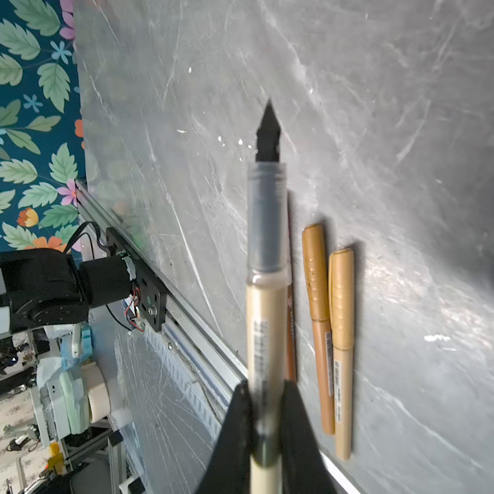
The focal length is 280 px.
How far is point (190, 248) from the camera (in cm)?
30.3
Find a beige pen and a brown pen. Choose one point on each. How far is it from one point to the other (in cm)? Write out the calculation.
Beige pen: pixel (342, 258), depth ≈ 15.8 cm
Brown pen: pixel (315, 258), depth ≈ 17.4 cm
Difference in the image plane ≈ 1.3 cm
Depth difference = 17.4 − 15.8 = 1.6 cm
Distance = √(difference in the image plane² + depth difference²) = √(1.3² + 1.6²) = 2.1 cm
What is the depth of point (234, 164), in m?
0.228
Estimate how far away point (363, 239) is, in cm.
16.0
